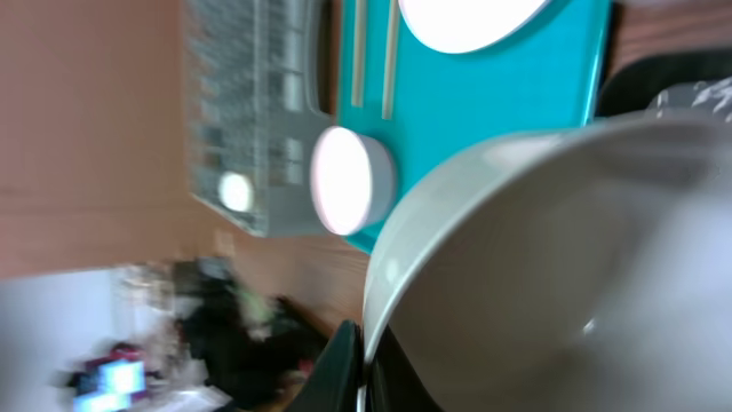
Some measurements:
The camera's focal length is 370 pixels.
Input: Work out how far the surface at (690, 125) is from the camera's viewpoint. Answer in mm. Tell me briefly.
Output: Approximately 89 mm.
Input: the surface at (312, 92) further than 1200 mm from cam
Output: nope
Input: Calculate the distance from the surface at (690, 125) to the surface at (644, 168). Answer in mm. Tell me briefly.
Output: Looks like 25 mm.
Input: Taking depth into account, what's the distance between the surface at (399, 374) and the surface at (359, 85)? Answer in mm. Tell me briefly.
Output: I'd say 421 mm.
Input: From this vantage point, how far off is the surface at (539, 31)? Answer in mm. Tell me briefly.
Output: I'd estimate 265 mm.
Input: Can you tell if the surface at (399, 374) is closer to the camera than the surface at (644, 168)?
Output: yep
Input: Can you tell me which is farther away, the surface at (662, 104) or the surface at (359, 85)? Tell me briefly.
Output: The surface at (359, 85).
